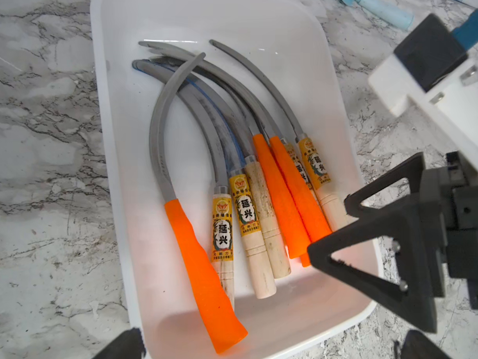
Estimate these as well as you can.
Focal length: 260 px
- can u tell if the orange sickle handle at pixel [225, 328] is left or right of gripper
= left
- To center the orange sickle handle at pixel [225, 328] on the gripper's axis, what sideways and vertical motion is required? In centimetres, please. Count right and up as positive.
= [-3.7, -12.3]
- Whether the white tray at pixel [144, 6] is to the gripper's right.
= No
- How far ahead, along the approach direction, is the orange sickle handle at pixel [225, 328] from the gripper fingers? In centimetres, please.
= 9.8
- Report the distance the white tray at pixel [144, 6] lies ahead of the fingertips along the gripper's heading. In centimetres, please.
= 26.5
